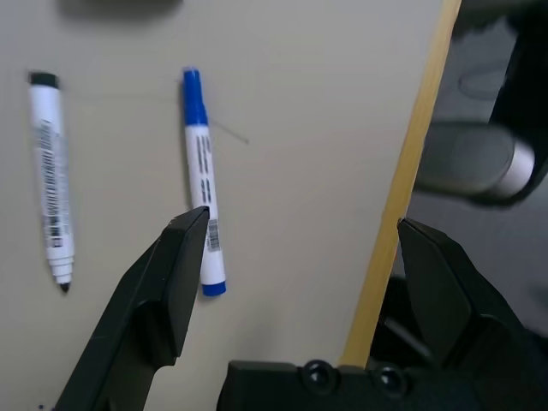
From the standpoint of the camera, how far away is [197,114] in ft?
0.634

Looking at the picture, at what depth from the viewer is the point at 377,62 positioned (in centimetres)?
22.6

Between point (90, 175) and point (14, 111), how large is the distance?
0.051 meters

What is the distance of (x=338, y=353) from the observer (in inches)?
9.26

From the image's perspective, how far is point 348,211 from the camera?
0.753ft

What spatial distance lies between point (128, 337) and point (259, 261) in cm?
15.0

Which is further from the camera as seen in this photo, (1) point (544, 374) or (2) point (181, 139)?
(2) point (181, 139)

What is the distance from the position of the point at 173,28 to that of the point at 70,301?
0.567 feet

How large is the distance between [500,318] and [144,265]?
0.086m

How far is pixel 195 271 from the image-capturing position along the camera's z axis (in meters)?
0.110

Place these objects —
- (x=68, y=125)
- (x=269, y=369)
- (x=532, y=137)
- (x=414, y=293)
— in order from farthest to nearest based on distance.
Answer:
(x=532, y=137)
(x=68, y=125)
(x=414, y=293)
(x=269, y=369)

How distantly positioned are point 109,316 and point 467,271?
3.49 inches

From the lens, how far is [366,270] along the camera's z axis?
235 millimetres

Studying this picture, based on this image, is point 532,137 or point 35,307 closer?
point 35,307

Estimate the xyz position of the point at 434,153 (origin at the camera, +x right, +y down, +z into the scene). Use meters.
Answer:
(0.190, -0.064, 0.396)

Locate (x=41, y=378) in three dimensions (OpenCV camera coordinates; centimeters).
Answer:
(-13.7, 10.0, 19.7)

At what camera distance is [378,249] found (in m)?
0.236

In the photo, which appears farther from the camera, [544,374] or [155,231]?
[155,231]

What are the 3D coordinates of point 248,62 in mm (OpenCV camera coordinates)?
(-15, -90, 209)

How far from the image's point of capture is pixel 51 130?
7.04 inches

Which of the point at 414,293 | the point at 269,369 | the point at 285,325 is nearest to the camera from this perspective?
the point at 269,369

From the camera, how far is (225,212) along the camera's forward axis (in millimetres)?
213

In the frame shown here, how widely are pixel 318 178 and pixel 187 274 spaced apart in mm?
142
